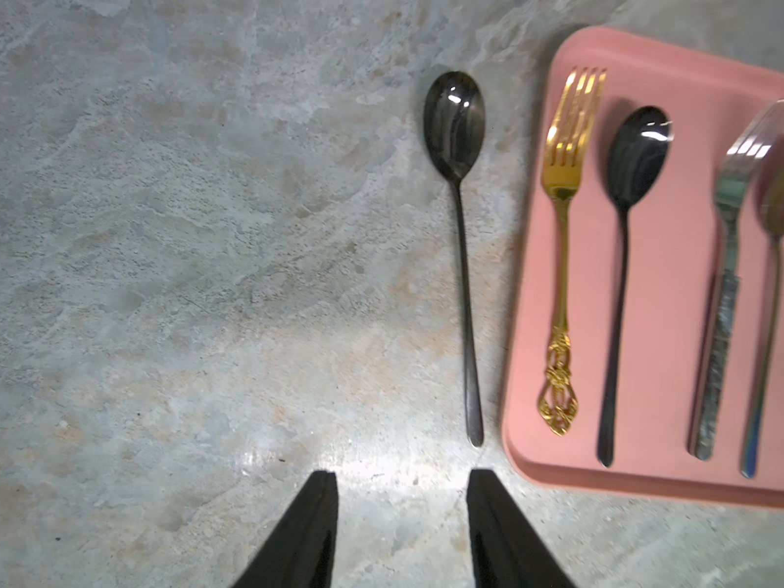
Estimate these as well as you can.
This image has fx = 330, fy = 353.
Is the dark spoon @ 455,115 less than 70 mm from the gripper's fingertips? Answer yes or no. No
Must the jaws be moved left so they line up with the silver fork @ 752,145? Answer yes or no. No
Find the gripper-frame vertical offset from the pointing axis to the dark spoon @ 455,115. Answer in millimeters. 90 mm up
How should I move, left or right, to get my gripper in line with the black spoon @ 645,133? Right
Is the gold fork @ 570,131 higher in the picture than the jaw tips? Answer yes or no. Yes
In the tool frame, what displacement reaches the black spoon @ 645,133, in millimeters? 145 mm to the right / 81 mm up / 154 mm forward
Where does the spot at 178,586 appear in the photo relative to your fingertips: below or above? Below
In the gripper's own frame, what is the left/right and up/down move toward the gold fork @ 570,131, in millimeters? 104 mm to the right / 81 mm up
